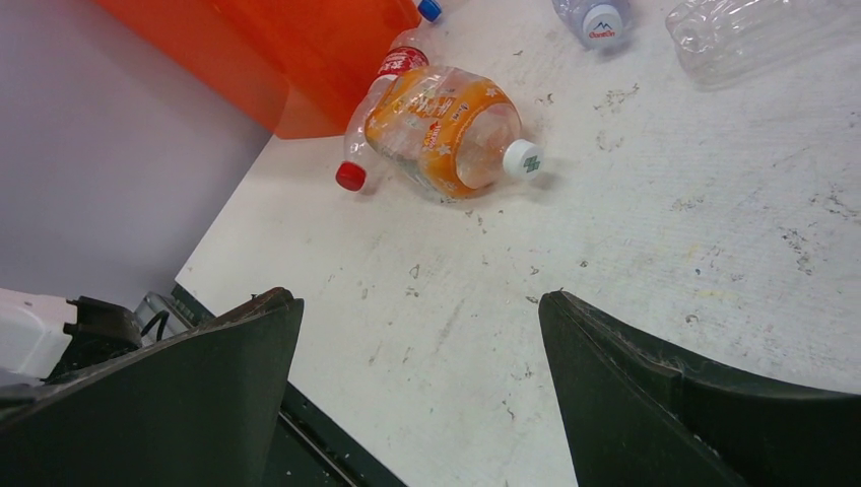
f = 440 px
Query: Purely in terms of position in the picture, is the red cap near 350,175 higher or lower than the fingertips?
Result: higher
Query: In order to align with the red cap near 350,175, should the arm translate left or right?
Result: left
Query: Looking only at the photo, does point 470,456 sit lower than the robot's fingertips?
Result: yes
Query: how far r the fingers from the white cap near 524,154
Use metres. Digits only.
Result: 0.219
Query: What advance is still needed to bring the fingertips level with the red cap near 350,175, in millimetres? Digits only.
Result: 285
